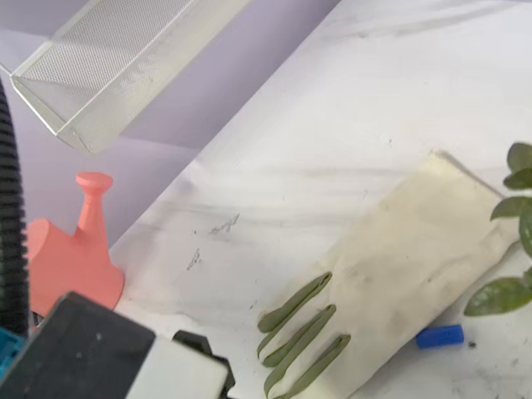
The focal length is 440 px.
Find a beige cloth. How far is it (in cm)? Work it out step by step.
Location: (426, 244)
Edges: (289, 367), (488, 186)
Apparent size = √((488 − 289)² + (367 − 186)²) = 269 px
Physical size ≈ 22.7 cm
Distance from the camera = focal length × physical size / apparent size = 440 × 22.7 / 269 = 37.1 cm
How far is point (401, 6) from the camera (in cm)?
62.1
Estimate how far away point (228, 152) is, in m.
0.64
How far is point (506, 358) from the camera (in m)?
0.31
